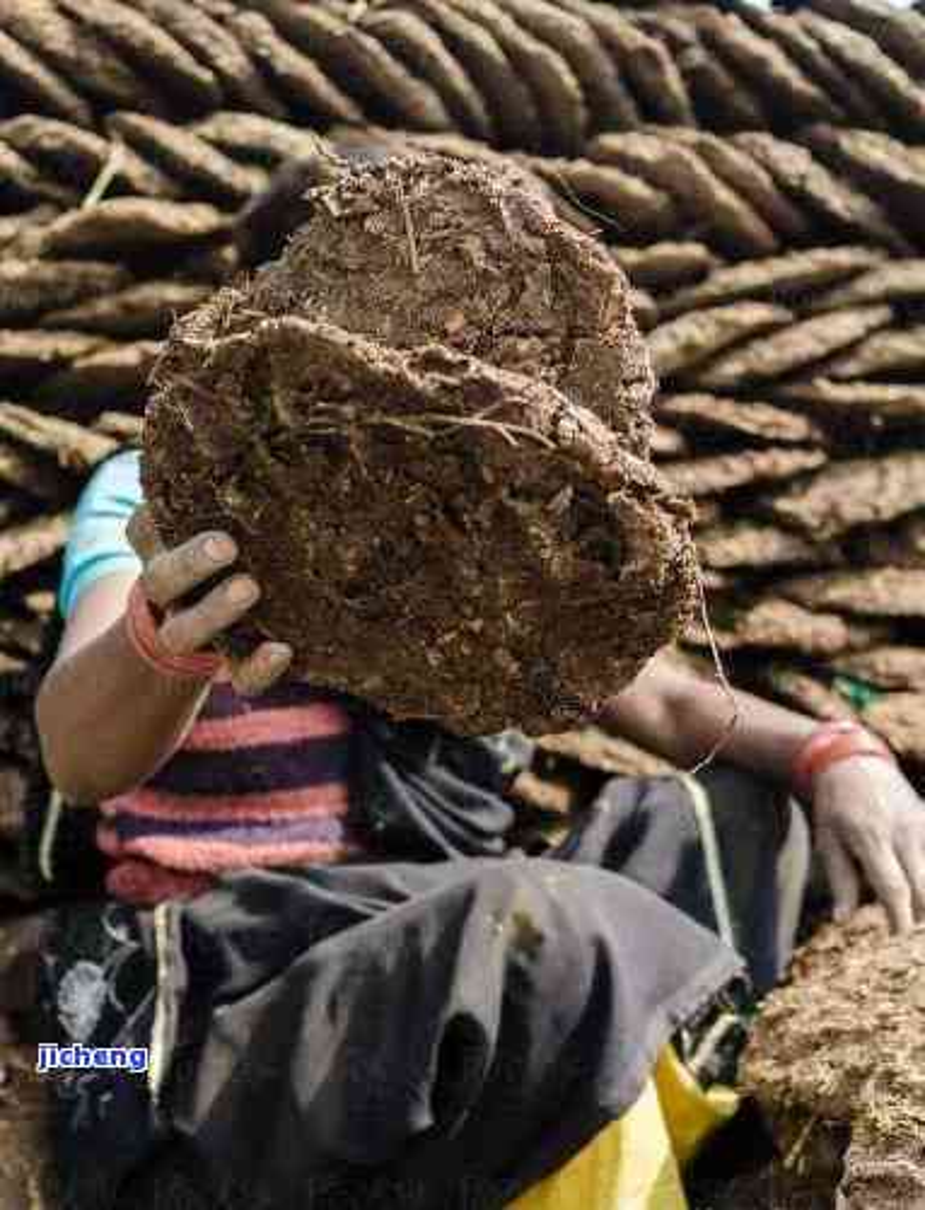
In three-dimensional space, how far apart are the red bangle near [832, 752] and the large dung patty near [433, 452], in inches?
19.9 inches
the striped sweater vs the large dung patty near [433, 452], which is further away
the striped sweater
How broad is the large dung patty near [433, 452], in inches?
9.8 inches
